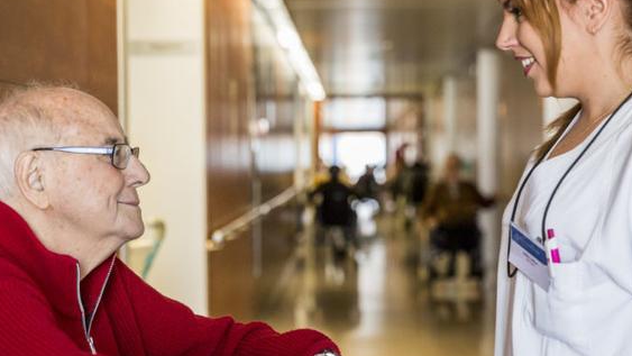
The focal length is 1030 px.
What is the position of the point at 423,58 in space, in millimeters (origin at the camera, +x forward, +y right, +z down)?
(19748, 2047, -2263)

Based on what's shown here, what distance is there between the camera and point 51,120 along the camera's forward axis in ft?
5.18

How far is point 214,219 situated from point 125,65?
8.91 feet

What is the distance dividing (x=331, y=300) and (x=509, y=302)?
8924 mm

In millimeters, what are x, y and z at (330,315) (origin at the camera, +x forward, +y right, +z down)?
(9494, 135, 1270)

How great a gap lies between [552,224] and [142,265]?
3.83 meters

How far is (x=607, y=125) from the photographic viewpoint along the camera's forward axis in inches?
62.5

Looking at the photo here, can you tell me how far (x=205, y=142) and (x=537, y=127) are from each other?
618 cm

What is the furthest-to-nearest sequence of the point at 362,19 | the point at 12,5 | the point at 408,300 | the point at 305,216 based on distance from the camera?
the point at 305,216 > the point at 362,19 > the point at 408,300 > the point at 12,5

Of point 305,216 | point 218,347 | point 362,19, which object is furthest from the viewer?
point 305,216

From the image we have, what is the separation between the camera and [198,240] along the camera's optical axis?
21.5 ft

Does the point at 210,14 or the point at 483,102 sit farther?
the point at 483,102

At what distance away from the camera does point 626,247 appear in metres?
1.49

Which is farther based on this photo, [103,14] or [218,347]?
[103,14]

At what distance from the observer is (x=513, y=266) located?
1720 mm

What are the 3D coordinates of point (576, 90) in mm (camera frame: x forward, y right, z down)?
(1659, 414, -139)

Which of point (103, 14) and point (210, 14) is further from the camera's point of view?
point (210, 14)

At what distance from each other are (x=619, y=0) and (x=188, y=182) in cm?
522

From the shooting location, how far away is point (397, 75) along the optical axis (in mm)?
24553

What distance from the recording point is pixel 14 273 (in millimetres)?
1427

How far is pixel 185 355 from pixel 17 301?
0.62 m

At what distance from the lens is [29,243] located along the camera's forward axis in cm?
154

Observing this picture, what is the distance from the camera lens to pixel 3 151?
157 cm
